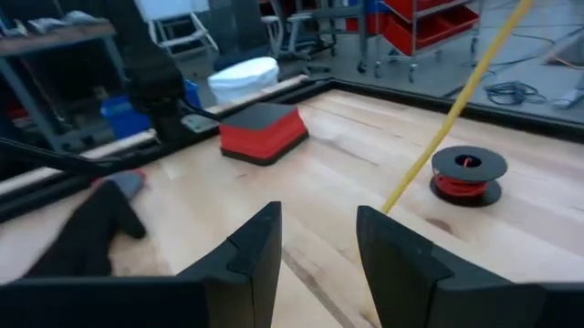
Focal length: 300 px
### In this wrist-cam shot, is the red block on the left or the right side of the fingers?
left

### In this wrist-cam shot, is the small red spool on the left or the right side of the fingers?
right

